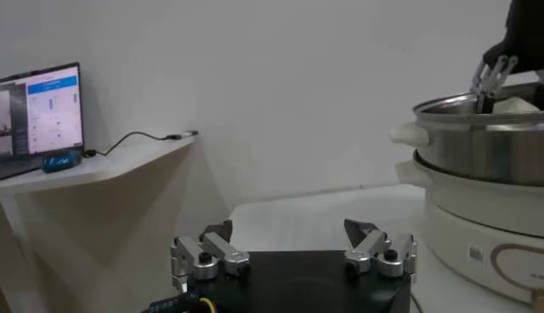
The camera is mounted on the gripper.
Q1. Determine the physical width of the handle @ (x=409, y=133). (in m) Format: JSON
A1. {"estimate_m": 0.052}

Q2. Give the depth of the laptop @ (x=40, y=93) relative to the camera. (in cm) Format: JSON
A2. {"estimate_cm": 76.4}

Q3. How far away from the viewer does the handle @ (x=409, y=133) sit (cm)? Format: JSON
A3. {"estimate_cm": 37.7}

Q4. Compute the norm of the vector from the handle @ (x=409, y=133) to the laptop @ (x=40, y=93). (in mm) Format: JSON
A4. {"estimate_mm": 921}

